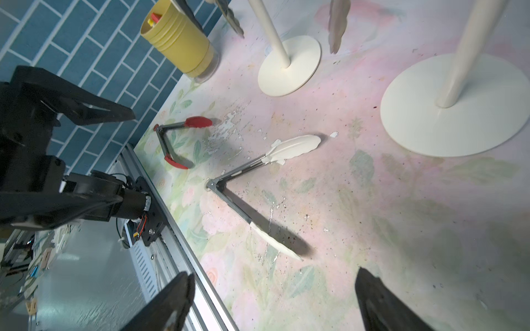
### How far should you strafe to line up with the metal rail seen at x=180, y=243? Answer in a sentence.
Taken left-right from the claw, the metal rail seen at x=180, y=243 is located 0.181 meters to the left.

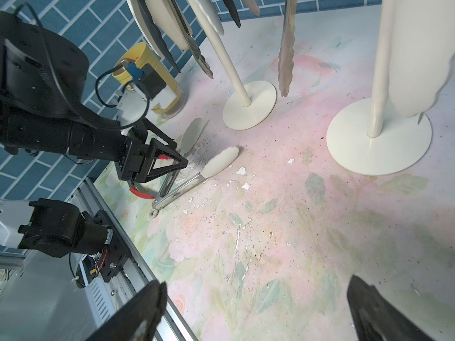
### How far should you strafe to line up with the round rack bases seen at x=249, y=108? Answer in a sentence.
Taken left-right from the claw, the round rack bases seen at x=249, y=108 is located 0.003 meters to the left.

